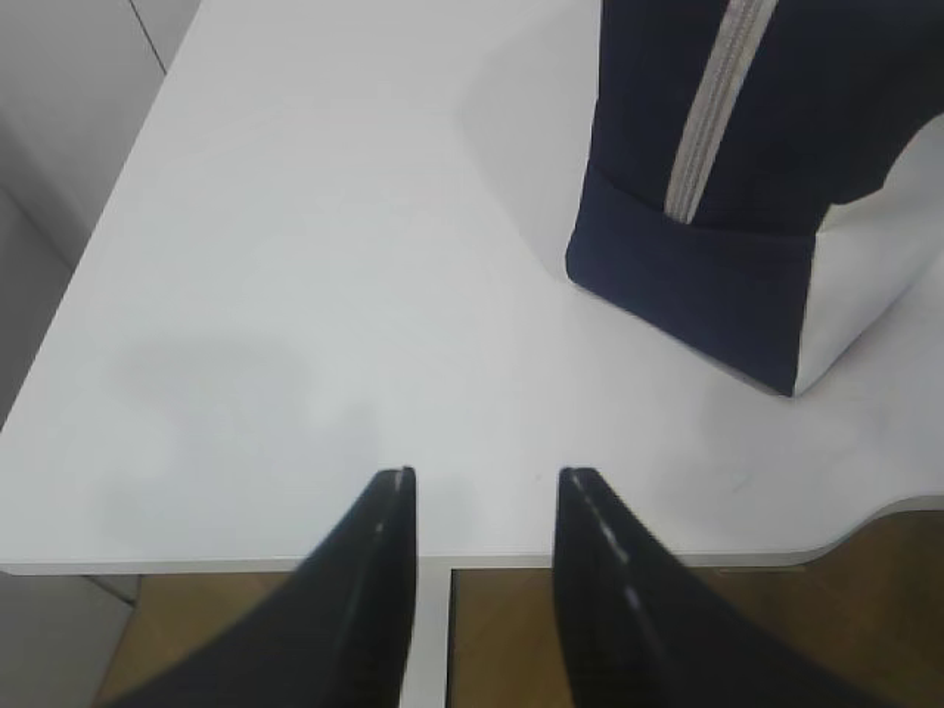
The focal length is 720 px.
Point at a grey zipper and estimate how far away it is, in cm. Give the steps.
Pixel: (732, 65)
Opposite edges: (695, 98), (730, 112)
Apparent span = √((730 - 695)² + (112 - 98)²) = 38 px
Actual span ≈ 1.2 cm
Depth = focal length · actual span / apparent span = 720 · 1.2 / 38 = 22.7 cm
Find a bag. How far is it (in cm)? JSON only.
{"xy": [761, 205], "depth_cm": 25.7}
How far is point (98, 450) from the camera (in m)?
0.338
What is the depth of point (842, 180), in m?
0.245
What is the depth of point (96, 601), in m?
0.839
